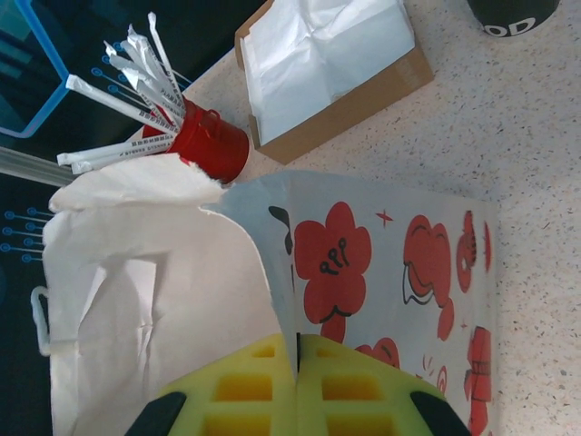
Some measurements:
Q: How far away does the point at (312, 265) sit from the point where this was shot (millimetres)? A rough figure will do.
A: 115 millimetres
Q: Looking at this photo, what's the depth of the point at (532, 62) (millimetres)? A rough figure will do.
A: 316 millimetres
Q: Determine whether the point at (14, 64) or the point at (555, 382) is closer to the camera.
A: the point at (555, 382)
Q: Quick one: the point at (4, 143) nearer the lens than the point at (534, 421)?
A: no
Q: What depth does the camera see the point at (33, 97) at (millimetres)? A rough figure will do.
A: 655 millimetres
